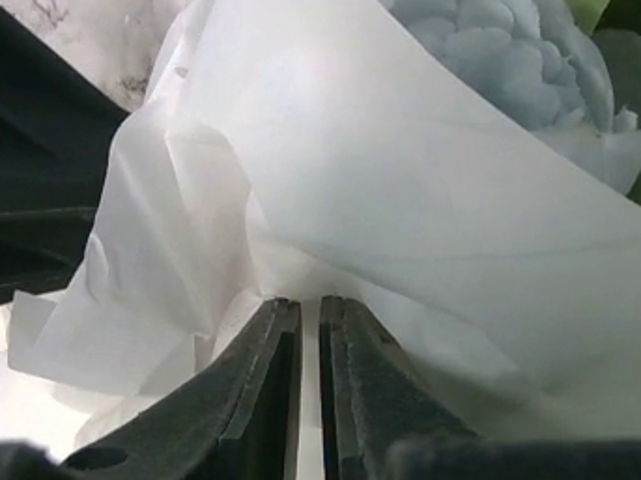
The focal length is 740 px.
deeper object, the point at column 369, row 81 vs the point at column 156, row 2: The point at column 156, row 2
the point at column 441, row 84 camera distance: 11.1 cm
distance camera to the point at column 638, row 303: 10.8 cm
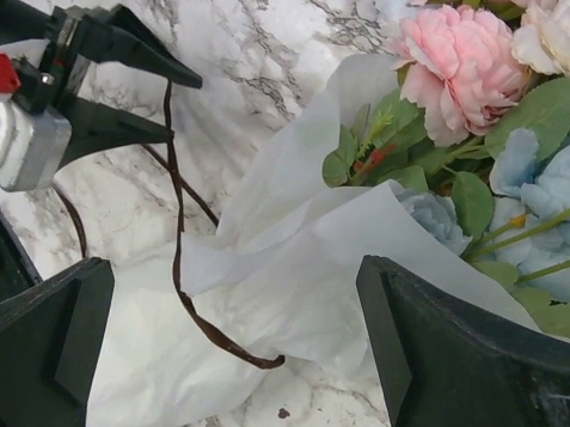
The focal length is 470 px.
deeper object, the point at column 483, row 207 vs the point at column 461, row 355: The point at column 483, row 207
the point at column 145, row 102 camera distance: 41.4 cm
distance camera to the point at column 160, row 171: 40.4 cm
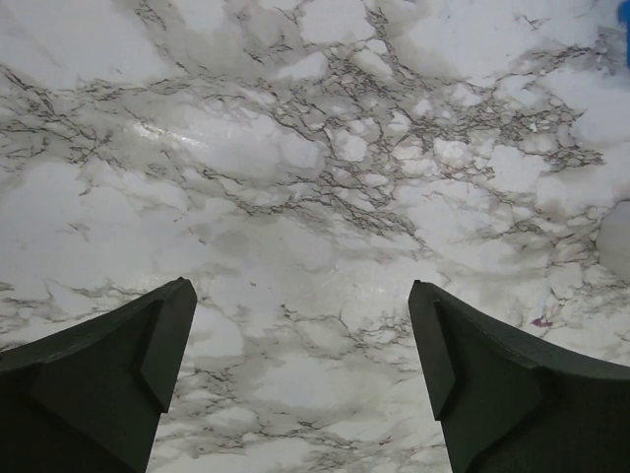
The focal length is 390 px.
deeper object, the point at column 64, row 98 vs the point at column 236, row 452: The point at column 236, row 452
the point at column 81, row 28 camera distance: 26.1 cm
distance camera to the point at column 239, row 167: 30.3 cm
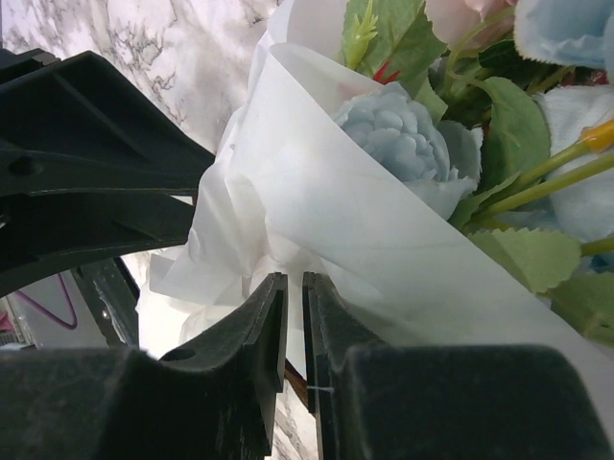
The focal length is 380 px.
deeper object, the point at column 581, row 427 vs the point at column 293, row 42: The point at column 293, row 42
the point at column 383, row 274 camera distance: 11.2 cm
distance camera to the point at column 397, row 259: 10.9 cm
